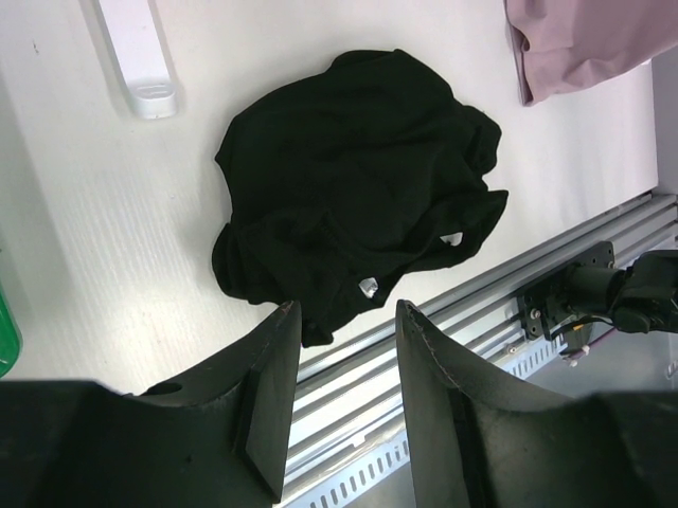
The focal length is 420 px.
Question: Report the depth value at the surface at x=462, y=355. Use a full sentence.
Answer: The image puts the surface at x=462, y=355 at a depth of 9.3 centimeters.

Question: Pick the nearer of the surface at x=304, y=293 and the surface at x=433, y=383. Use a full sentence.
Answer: From the camera's viewpoint, the closer of the surface at x=304, y=293 and the surface at x=433, y=383 is the surface at x=433, y=383.

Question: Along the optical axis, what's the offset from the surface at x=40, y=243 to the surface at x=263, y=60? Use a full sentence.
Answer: Relative to the surface at x=40, y=243, the surface at x=263, y=60 is further back by 5.9 centimeters.

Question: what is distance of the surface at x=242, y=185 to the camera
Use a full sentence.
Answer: The distance from the camera to the surface at x=242, y=185 is 29.1 centimeters.

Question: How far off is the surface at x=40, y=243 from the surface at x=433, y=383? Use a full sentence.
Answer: The surface at x=40, y=243 lies at a distance from the surface at x=433, y=383 of about 28.4 centimeters.

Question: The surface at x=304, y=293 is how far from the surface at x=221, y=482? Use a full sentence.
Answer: The segment joining the surface at x=221, y=482 and the surface at x=304, y=293 has a length of 20.3 centimeters.

